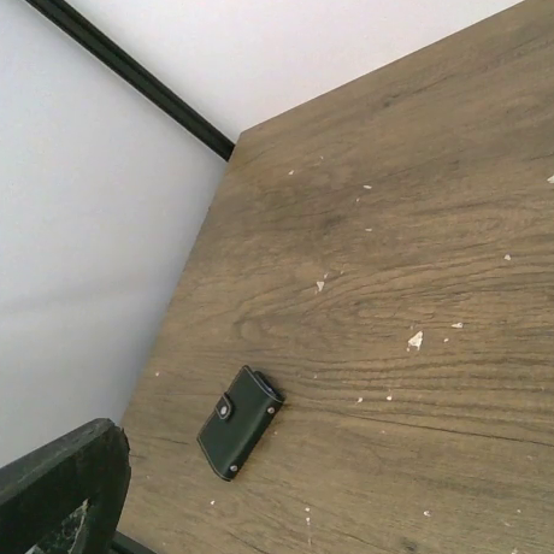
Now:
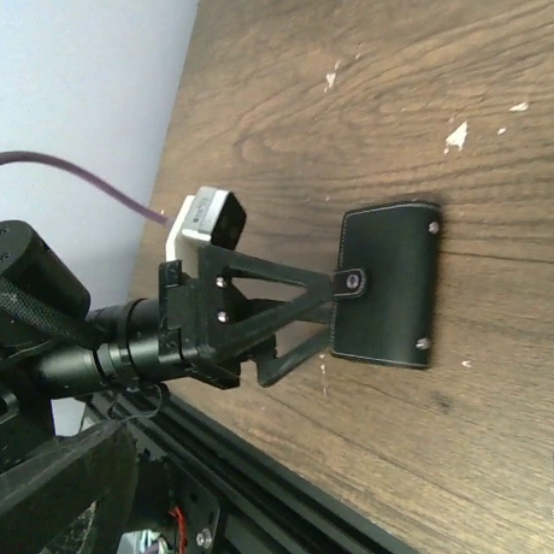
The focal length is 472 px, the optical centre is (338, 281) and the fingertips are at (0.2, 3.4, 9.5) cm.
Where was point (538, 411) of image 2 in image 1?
[481, 550]
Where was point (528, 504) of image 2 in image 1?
out of view
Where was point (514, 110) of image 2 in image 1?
[454, 326]
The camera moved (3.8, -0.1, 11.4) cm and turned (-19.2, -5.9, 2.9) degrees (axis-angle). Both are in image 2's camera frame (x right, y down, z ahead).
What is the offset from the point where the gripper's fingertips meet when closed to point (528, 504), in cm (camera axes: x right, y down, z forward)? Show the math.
In image 1: out of view, so can't triangulate
Depth: about 23.5 cm
Right of the camera: about 9.6 cm
Down from the camera: about 11.2 cm
Offset = (right, down, depth) - fingertips = (9.6, 11.2, 23.5) - (0.2, 3.4, 9.5) = (9.4, 7.8, 14.0) cm
Between the fingers? no
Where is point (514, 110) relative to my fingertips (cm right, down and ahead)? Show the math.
In image 1: (454, 326)
Lens distortion: small
Without the rotation = (454, 326) rotated by (19.2, 5.9, -2.9) degrees = (510, 157)
Disparity in y = 157 - 110 = 47 px
Pixels from centre = 157 - 281 = -124 px
Depth = (focal length * move down - pixels from centre * move ahead) / disparity = (472 * (-0.1) - (-124) * 11.4) / 47 = (-47.2 - (-1413.6)) / 47 = 1366.4 / 47 = 29.1 cm
Right of the camera: about 11.0 cm
Down from the camera: about -10.7 cm
Offset = (right, down, depth) - fingertips = (11.0, -10.7, 29.1) - (0.2, 3.4, 9.5) = (10.8, -14.1, 19.6) cm
Between the fingers? no
